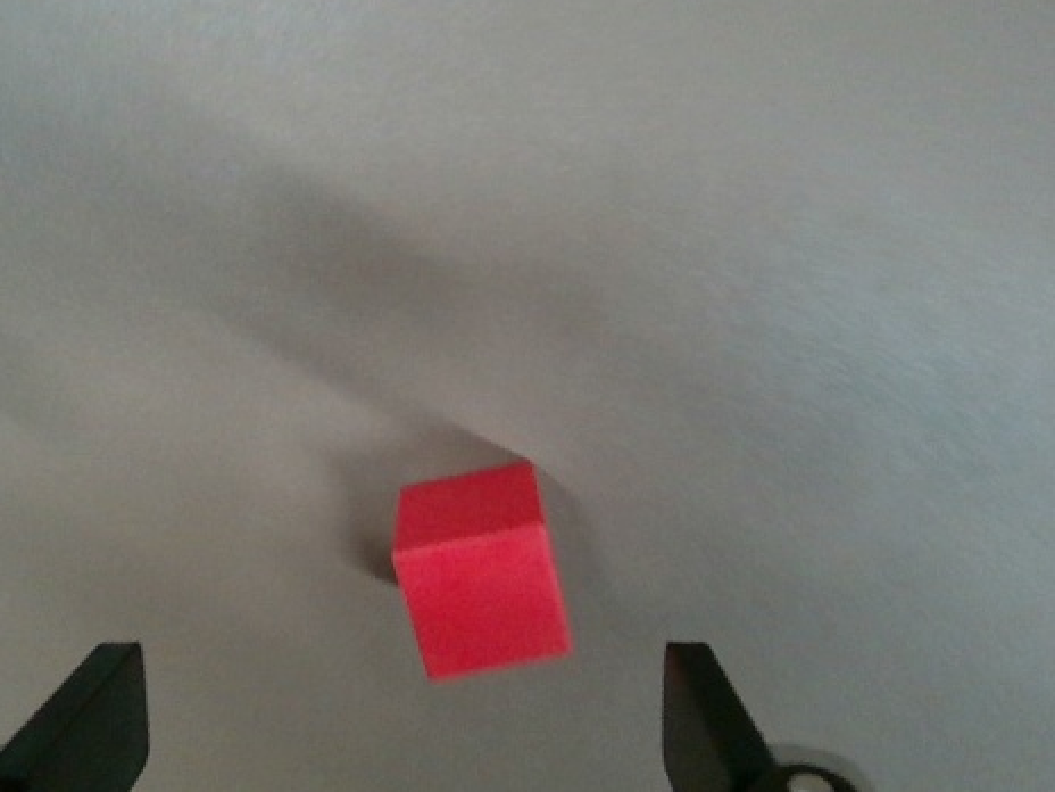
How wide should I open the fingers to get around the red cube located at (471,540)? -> 31 millimeters.
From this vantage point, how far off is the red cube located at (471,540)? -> 180 millimeters.
